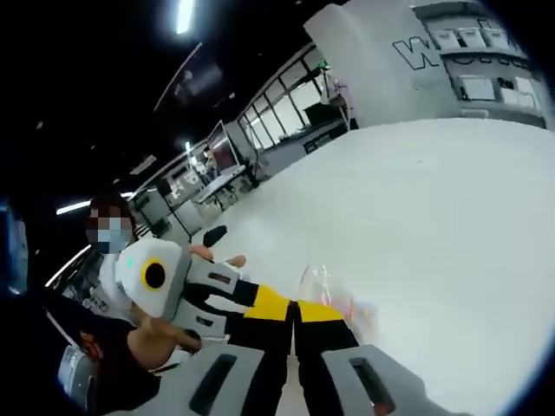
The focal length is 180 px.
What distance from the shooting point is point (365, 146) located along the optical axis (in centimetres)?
68.7

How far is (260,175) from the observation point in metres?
3.899

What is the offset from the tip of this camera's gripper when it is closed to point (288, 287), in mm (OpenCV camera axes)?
(-10, 53, 133)

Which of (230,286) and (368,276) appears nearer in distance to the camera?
(230,286)

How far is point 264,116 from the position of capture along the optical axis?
4.832 meters

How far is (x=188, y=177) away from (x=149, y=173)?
4.584ft

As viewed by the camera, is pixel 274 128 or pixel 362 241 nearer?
pixel 362 241

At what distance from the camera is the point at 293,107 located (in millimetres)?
3955

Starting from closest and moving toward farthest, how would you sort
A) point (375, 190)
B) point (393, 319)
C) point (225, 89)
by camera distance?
point (393, 319) → point (375, 190) → point (225, 89)

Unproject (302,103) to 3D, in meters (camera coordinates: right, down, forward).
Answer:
(0.341, -2.602, 3.677)

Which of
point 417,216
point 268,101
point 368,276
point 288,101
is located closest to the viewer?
point 368,276

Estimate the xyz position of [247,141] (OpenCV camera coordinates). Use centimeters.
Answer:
(-126.9, -234.7, 539.6)

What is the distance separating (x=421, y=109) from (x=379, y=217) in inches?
92.04

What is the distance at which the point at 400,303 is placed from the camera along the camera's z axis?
0.152m

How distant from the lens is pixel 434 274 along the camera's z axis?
0.501 ft

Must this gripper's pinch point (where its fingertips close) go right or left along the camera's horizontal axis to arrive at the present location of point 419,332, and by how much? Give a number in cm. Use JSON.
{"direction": "right", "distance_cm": 11.5}

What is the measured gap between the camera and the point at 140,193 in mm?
4437

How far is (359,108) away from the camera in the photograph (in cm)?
221.3

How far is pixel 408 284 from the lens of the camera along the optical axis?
0.540 ft

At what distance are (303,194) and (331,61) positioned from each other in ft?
8.832

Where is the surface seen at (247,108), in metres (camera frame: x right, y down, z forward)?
(-1.248, -3.338, 4.930)

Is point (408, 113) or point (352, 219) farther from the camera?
point (408, 113)

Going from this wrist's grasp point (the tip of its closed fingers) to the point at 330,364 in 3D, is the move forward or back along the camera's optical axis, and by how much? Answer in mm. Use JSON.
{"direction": "back", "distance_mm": 79}

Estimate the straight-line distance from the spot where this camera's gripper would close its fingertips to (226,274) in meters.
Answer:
0.089

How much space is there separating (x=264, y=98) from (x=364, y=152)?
4908 millimetres

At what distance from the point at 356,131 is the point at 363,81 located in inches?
63.40

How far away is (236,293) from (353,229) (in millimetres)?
220
